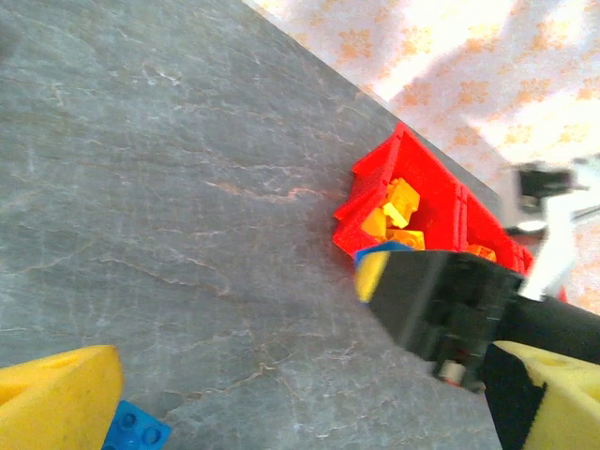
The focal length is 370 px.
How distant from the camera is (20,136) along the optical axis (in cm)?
25.9

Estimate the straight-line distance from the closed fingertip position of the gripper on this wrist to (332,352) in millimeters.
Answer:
262

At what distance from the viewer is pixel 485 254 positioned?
487 mm

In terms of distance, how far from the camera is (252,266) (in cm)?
32.9

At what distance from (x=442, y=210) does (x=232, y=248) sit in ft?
0.907

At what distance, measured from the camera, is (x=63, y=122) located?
0.282 metres

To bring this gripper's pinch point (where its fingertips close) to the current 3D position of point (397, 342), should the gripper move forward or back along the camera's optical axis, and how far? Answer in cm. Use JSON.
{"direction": "forward", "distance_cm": 11.3}

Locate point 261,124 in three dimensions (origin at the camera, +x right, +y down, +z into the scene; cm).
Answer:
(-3.9, -11.5, 41.7)

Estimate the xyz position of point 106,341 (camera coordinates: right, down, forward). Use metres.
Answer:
(-0.122, 0.075, 0.237)

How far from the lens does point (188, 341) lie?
0.268m

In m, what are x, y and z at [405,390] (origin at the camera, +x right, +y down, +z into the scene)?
(0.112, 0.168, 0.374)

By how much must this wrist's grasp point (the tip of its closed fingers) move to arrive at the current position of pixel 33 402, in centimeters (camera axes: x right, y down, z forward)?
(-5.0, -0.2, -2.6)

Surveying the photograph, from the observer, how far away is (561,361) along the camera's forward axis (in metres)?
0.076

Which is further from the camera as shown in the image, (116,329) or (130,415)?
(116,329)

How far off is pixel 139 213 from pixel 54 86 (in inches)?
4.81

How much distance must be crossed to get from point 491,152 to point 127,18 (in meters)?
0.663

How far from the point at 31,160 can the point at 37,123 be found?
0.110 feet

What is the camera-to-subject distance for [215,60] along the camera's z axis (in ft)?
1.369

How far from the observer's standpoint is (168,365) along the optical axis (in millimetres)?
253

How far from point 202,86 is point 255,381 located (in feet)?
0.965

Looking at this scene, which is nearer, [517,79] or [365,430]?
[365,430]

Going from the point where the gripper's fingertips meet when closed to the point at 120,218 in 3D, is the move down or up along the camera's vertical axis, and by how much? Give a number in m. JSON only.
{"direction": "up", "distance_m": 0.040}

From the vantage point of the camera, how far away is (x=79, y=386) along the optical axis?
8.0 cm

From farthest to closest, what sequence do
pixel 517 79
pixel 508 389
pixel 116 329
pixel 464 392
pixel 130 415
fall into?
pixel 517 79
pixel 464 392
pixel 116 329
pixel 130 415
pixel 508 389

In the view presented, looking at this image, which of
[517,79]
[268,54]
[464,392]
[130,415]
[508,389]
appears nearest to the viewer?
[508,389]

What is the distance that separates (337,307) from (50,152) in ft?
0.914

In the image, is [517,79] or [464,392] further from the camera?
[517,79]
